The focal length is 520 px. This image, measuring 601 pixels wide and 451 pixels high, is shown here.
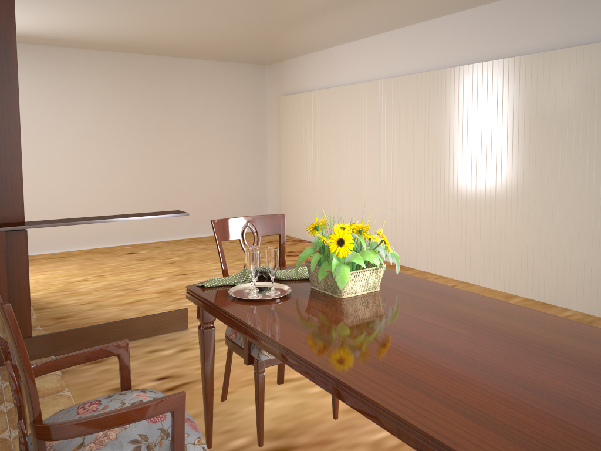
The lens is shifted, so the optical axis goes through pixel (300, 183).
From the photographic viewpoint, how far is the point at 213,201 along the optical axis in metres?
7.36

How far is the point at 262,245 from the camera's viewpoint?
6.55 m

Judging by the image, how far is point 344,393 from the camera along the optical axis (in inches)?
40.7

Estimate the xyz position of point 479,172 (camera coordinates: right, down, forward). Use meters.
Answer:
(1.57, -0.10, 4.53)

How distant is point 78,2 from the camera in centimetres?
432

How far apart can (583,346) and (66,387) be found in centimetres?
246

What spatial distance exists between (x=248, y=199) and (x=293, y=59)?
2.12 metres

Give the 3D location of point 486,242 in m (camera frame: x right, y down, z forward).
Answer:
(1.62, 0.51, 4.50)

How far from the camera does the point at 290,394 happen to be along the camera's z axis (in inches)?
102

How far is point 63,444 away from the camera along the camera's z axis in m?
1.13

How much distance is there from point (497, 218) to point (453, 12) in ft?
6.26

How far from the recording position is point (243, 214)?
762 cm

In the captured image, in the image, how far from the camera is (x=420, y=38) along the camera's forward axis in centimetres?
514

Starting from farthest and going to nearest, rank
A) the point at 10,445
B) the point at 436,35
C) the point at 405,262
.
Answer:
the point at 405,262 → the point at 436,35 → the point at 10,445

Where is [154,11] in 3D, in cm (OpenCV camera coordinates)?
(-130, -154, 462)

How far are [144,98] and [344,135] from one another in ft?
8.80

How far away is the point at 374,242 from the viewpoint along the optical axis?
5.55 ft

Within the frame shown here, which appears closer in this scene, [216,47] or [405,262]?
[405,262]

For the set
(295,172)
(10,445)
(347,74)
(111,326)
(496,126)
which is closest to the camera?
(10,445)

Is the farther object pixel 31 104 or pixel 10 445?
pixel 31 104

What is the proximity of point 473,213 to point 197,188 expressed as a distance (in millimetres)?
3954

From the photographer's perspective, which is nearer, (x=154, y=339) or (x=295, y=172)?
(x=154, y=339)

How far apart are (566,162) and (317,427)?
2.78 meters
